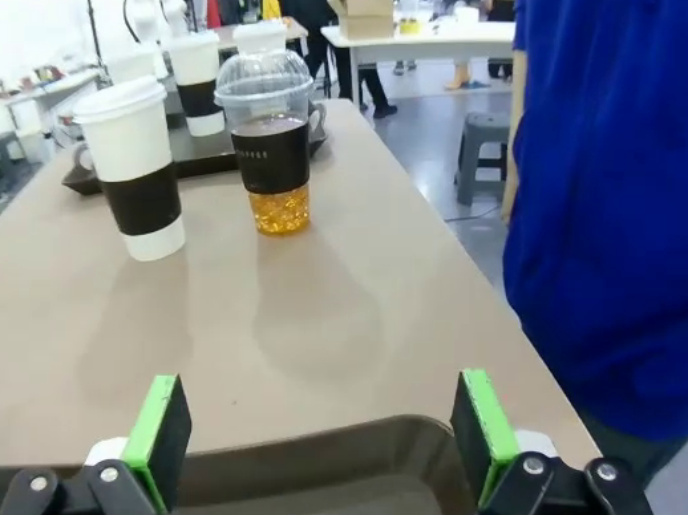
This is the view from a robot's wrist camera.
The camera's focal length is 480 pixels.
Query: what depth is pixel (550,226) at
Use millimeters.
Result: About 406 mm.
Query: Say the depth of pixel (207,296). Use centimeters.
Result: About 39.9 cm.
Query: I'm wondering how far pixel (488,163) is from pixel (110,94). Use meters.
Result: About 2.377 m.
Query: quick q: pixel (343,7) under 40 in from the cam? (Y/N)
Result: N.
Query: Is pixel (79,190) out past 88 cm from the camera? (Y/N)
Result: N.
